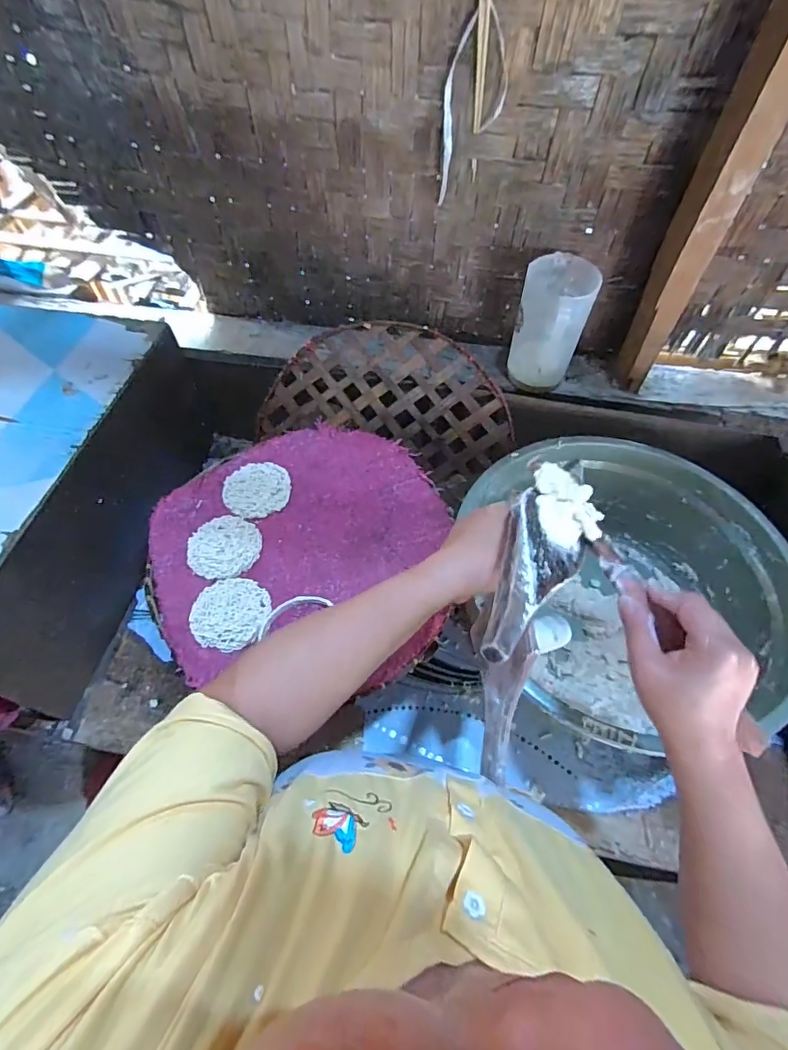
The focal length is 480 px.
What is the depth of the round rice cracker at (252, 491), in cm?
58.7
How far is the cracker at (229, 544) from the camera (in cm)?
54.2
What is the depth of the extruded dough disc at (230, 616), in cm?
49.9
